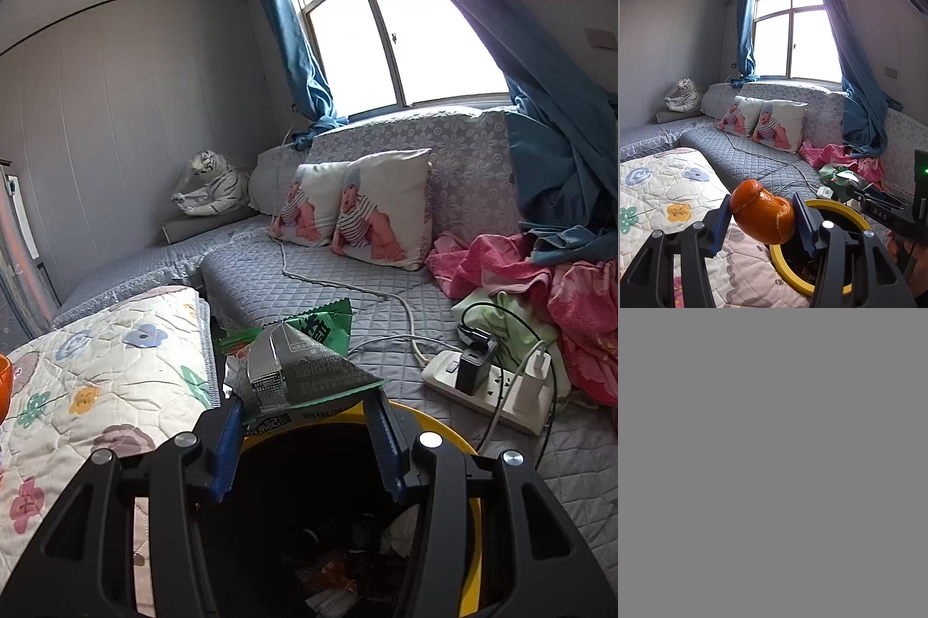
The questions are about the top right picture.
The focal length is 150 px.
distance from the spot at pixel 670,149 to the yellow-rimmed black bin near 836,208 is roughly 137 cm
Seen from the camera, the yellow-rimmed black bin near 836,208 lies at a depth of 37 cm.
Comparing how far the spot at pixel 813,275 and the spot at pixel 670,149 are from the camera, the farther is the spot at pixel 670,149.
